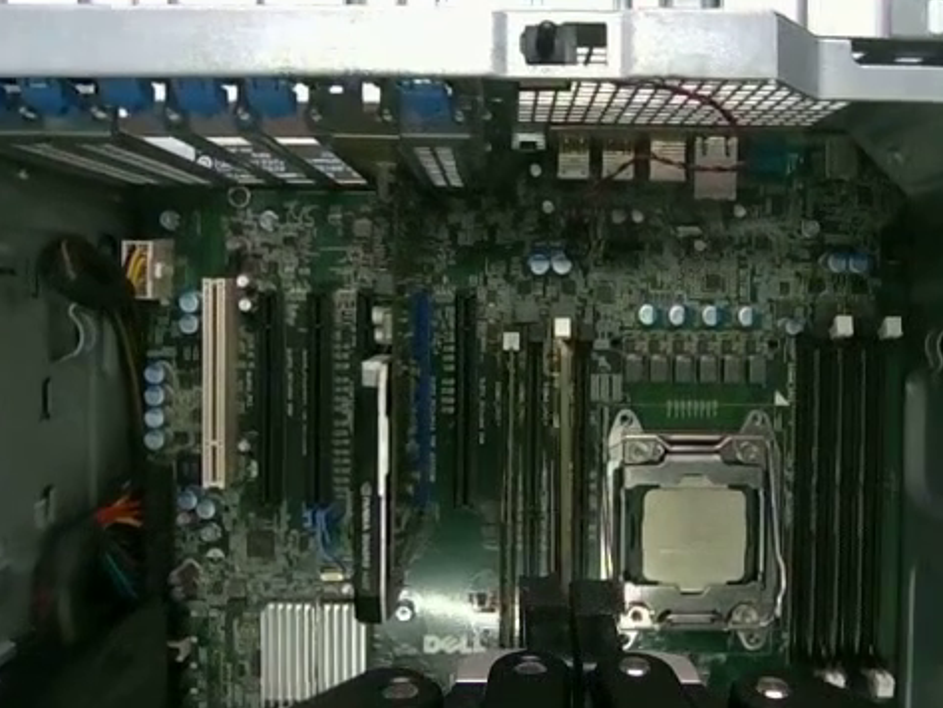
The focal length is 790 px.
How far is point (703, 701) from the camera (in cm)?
11.0
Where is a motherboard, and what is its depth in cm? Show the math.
Position in the image: (623, 438)
Edge pixels: (160, 464), (892, 385)
Size in pixels = sqrt((892 - 160)^2 + (464 - 385)^2) = 736 px
Real size: about 31.1 cm
Distance from the camera = focal length * real size / size in pixels = 790 * 31.1 / 736 = 33.4 cm
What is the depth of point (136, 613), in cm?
28.9
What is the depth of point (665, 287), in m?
0.333
